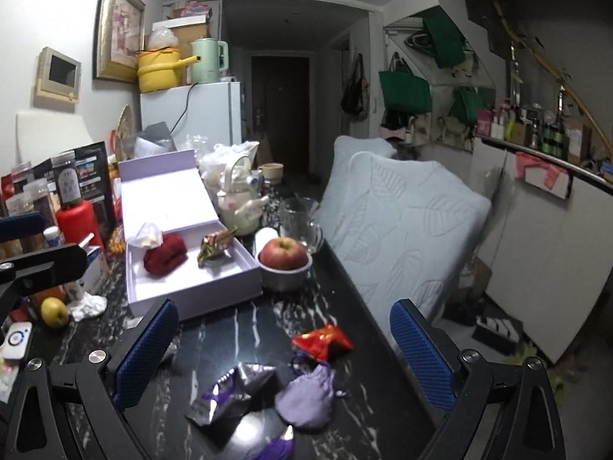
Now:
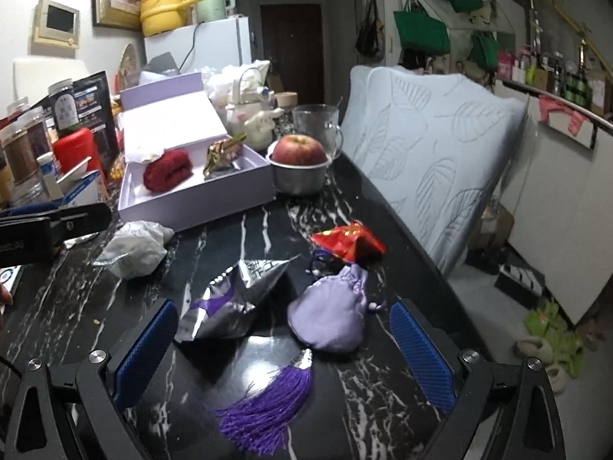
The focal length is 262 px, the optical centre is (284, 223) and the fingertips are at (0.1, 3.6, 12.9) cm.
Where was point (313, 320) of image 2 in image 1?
[293, 407]
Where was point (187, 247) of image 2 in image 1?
[190, 337]
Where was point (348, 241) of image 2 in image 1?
[321, 344]
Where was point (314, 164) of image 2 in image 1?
[296, 268]
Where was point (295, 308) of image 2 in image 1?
[280, 397]
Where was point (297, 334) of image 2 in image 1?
[282, 415]
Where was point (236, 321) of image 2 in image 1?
[237, 406]
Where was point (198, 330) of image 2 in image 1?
[212, 417]
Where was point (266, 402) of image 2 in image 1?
out of view
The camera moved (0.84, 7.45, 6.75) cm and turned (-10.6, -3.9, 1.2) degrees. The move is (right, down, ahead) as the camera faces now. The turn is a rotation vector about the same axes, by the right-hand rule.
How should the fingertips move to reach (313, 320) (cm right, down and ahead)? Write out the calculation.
Match in image 1: (293, 407)
Lens distortion: too large to triangulate
Estimated depth ≈ 18.9 cm
Right of the camera ≈ 2.2 cm
Down from the camera ≈ 7.4 cm
From the fingertips = (right, down, depth) - fingertips = (2.2, 7.4, 18.9) - (0.1, 3.6, 12.9) = (2.1, 3.8, 6.0) cm
Between the fingers? no
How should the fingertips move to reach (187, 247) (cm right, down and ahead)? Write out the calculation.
Match in image 1: (190, 337)
Lens distortion: too large to triangulate
Estimated depth ≈ 30.8 cm
Right of the camera ≈ -11.9 cm
Down from the camera ≈ 3.0 cm
From the fingertips = (right, down, depth) - fingertips = (-11.9, 3.0, 30.8) - (0.1, 3.6, 12.9) = (-12.0, -0.6, 17.9) cm
Between the fingers? no
